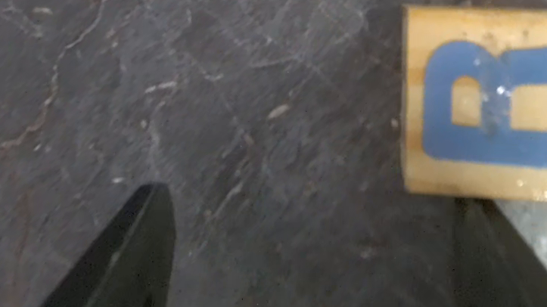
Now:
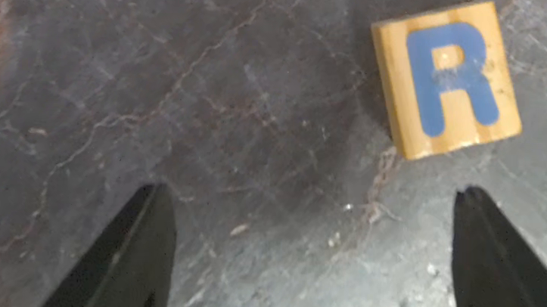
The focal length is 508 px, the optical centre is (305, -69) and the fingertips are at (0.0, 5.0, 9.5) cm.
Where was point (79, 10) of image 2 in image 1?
out of view
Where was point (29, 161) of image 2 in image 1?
[35, 44]
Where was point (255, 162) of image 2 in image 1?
[292, 29]
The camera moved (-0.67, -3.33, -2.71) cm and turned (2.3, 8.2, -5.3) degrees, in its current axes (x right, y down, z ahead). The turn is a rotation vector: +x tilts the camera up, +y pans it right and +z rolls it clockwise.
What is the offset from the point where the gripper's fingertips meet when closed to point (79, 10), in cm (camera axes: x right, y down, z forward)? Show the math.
In image 1: out of view, so can't triangulate
Depth ≈ 13.4 cm
Right of the camera ≈ -6.0 cm
Down from the camera ≈ 1.9 cm
From the fingertips = (right, down, depth) - fingertips = (-6.0, 1.9, 13.4) - (0.0, 5.0, 9.5) = (-6.0, -3.1, 3.9) cm
Would the fingertips close on that exact spot? no
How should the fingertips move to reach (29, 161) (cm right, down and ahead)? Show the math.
In image 1: (35, 44)
Lens distortion: small
Corrected for the turn = (35, 44) rotated by (-2.3, -8.2, 5.3) degrees = (-82, 46)
Disparity in y = 46 - 161 = -115 px
Pixels from centre = 46 - (-69) = 115 px
Depth = (focal length × move down - pixels from centre × move ahead) / disparity = (508 × (-3.33) - 115 × (-2.71)) / (-115) = (-1691.64 - (-311.65)) / (-115) = -1379.99 / (-115) = 12.0 cm
Right of the camera ≈ -6.5 cm
Down from the camera ≈ 5.1 cm
From the fingertips = (right, down, depth) - fingertips = (-6.5, 5.1, 12.0) - (0.0, 5.0, 9.5) = (-6.5, 0.1, 2.5) cm
Would the fingertips close on that exact spot? no
